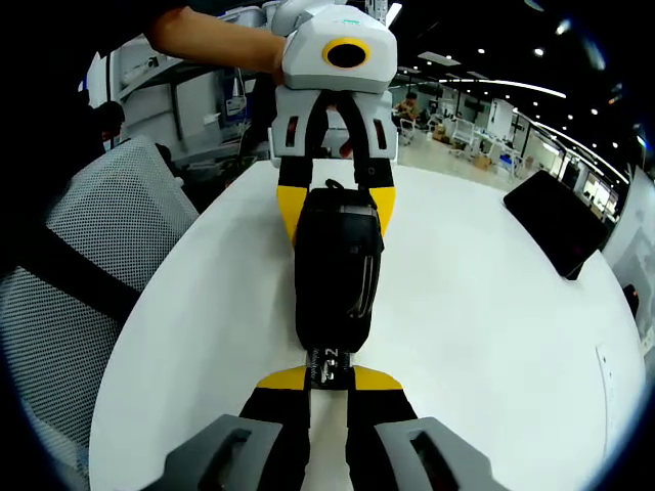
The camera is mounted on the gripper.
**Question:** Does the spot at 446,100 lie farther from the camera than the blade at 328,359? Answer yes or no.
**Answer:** yes

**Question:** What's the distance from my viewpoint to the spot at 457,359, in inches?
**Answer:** The depth of the spot at 457,359 is 5.3 in.

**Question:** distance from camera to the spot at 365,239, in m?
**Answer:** From the lens, the spot at 365,239 is about 0.108 m away.

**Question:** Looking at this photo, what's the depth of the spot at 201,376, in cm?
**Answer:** The estimated depth of the spot at 201,376 from the camera is 11.7 cm.

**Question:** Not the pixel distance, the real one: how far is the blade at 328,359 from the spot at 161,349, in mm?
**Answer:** In the real scene, the blade at 328,359 and the spot at 161,349 are separated by 136 mm, point to point.

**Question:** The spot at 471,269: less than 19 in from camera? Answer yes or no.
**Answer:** yes

